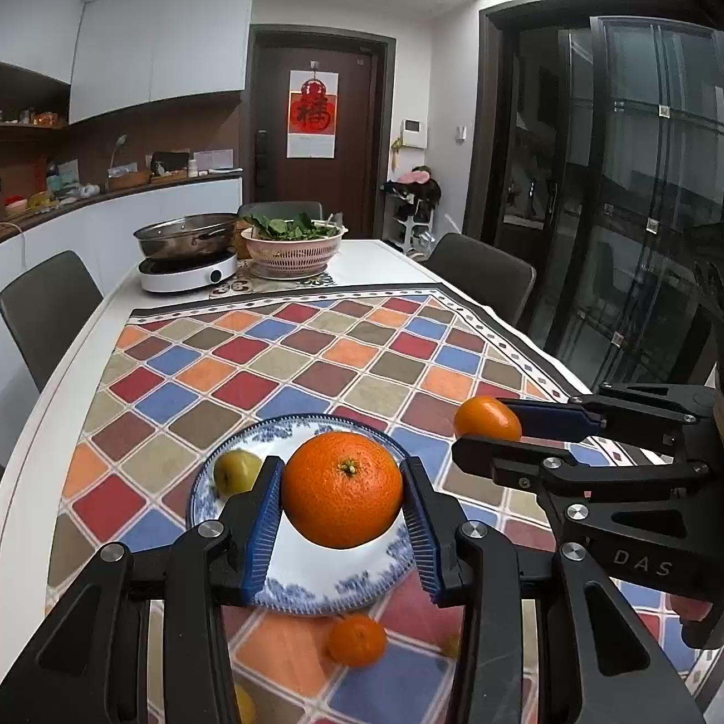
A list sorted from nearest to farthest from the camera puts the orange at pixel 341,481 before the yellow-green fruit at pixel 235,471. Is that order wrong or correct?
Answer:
Correct.
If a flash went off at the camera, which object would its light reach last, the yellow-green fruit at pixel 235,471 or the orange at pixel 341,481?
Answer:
The yellow-green fruit.
